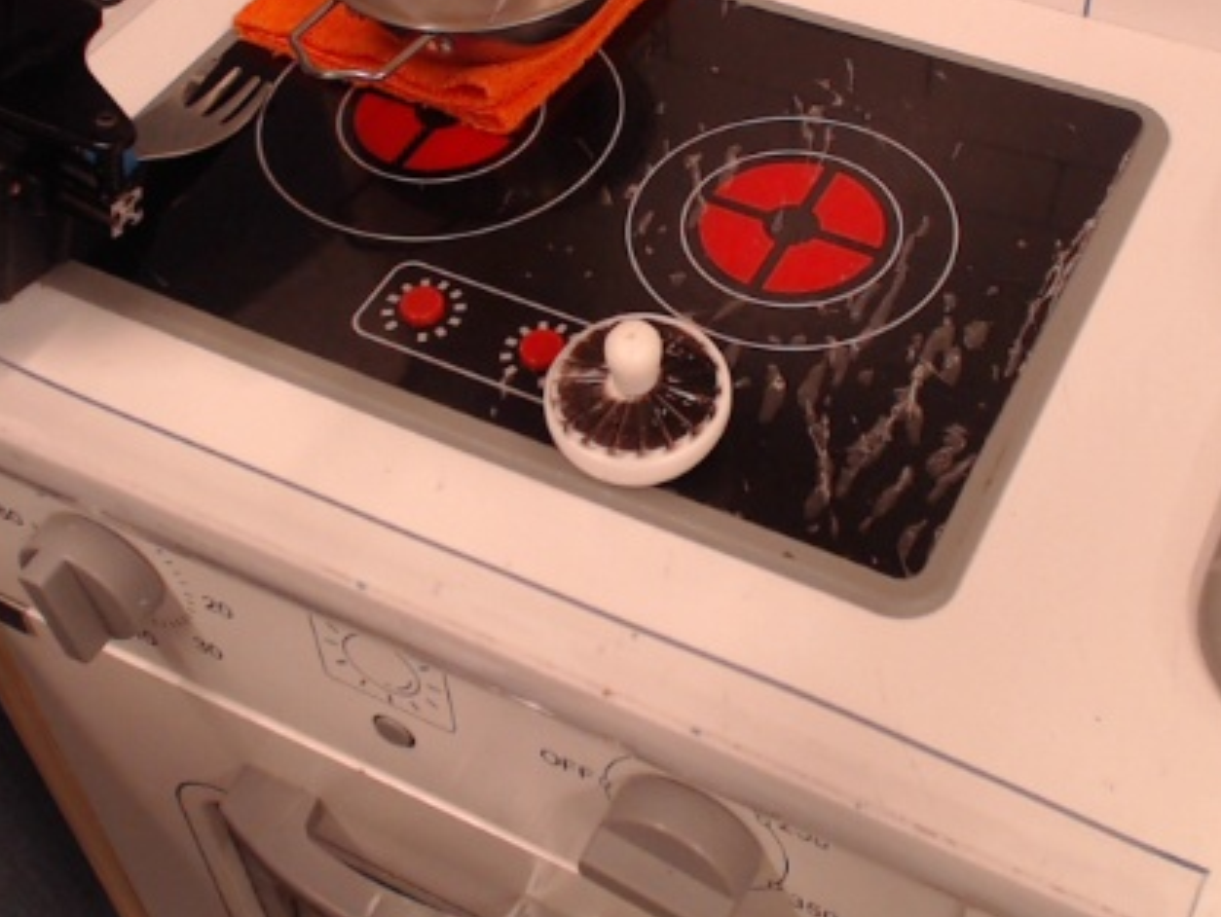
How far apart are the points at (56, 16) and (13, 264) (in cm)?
6.2
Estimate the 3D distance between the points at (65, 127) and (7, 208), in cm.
3.0
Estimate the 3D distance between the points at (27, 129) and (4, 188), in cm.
1.5
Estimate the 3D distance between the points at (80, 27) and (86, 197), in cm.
4.7
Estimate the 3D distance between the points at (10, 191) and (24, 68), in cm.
3.0
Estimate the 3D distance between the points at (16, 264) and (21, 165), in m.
0.032
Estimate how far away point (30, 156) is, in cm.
42.3
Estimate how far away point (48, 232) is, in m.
0.456
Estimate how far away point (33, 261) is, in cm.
45.5
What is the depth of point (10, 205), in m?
0.426
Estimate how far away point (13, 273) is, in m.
0.442
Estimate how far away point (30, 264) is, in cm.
45.5
